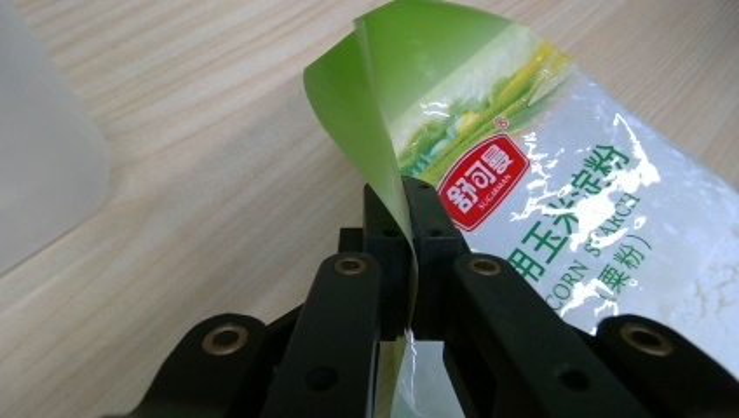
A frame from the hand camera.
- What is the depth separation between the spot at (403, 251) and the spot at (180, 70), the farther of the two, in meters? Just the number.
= 0.050
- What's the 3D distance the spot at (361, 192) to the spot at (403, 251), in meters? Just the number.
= 0.056
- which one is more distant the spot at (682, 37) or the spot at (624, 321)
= spot at (682, 37)
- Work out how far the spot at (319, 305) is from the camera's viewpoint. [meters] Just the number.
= 0.065
